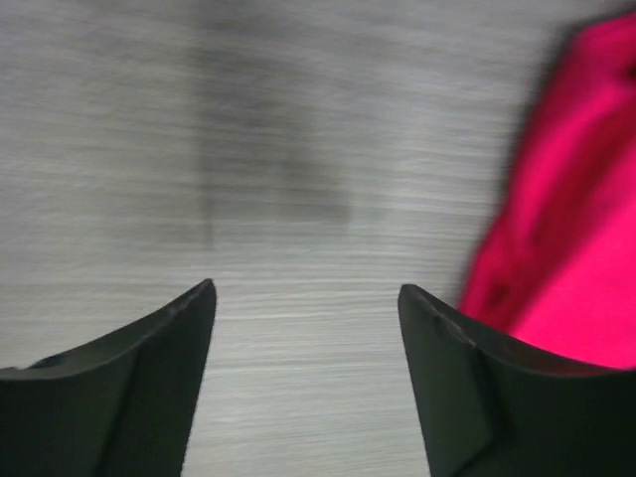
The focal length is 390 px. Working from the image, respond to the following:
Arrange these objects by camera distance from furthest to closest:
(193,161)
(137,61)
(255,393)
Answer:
(255,393) > (193,161) > (137,61)

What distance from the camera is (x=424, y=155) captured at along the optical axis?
0.532 feet

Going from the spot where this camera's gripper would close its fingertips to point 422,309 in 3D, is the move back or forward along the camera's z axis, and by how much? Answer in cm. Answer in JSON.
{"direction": "back", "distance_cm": 3.1}

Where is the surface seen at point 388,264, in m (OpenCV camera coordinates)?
(0.033, 0.012, 0.188)

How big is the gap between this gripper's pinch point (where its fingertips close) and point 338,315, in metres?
0.054

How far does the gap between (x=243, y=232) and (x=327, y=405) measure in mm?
130

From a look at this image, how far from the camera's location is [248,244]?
0.167 m

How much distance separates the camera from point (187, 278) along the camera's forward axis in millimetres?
169

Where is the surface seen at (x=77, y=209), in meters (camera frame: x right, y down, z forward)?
(-0.090, -0.012, 0.144)

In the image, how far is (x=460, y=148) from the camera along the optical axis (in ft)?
0.539

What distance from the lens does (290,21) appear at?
127mm

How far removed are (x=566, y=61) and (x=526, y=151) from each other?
3.6cm

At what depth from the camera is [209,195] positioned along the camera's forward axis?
5.98 inches

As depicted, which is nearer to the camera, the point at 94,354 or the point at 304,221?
the point at 94,354

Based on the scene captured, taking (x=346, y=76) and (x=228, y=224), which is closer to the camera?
(x=346, y=76)

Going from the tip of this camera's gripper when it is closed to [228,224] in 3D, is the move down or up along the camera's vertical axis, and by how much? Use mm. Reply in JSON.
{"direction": "up", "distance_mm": 25}

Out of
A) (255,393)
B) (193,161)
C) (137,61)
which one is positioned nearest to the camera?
(137,61)

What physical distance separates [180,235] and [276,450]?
6.47 inches

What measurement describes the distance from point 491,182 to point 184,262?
14.0 centimetres

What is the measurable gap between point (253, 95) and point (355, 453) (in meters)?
0.241

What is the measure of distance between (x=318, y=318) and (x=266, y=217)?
0.063 metres

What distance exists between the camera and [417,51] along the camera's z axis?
0.140 metres

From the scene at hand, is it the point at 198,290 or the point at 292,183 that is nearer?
the point at 198,290

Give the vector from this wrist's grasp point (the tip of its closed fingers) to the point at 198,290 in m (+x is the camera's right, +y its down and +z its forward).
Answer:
(-0.038, -0.001, -0.017)

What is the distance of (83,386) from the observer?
6.2cm

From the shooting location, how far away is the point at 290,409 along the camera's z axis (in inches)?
8.99

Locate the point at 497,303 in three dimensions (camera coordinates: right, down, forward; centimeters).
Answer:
(8.8, 3.1, 19.1)
